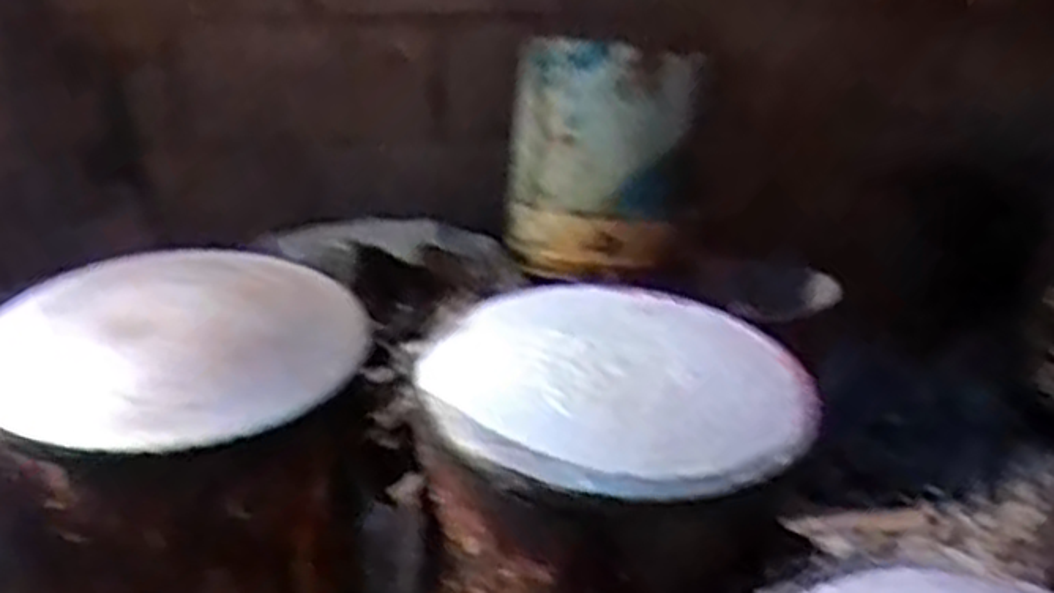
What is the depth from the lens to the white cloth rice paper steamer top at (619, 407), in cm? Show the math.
Opposite edges: (417, 360), (820, 422)
Physical size across the view ≈ 38.8 cm
Size in pixels = √((820 - 417)² + (422 - 360)²) = 408 px
Focal length ≈ 1070 px
Distance from the camera = focal length × physical size / size in pixels = 1070 × 38.8 / 408 = 101.8 cm
